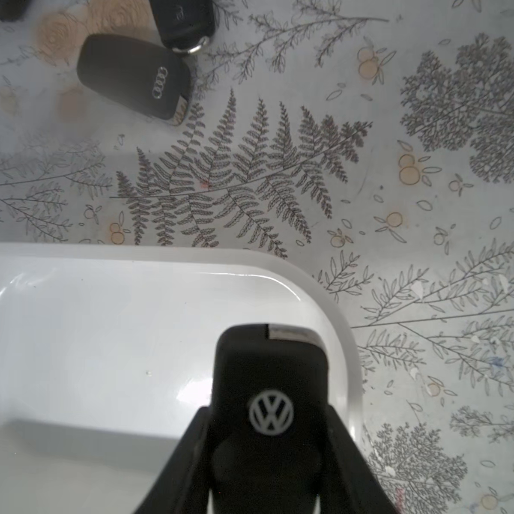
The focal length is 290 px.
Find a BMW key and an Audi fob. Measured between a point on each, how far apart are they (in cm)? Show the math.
BMW key: at (184, 18), depth: about 15.6 cm
Audi fob: at (127, 68), depth: about 15.8 cm
Offset across the image: about 4.0 cm
Depth offset = 15.8 - 15.6 = 0.2 cm
Straight-line distance = sqrt(offset across the image^2 + depth offset^2) = sqrt(4.0^2 + 0.2^2) = 4.0 cm
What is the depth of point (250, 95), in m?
0.171
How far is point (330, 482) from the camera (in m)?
0.076
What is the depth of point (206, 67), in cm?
17.3
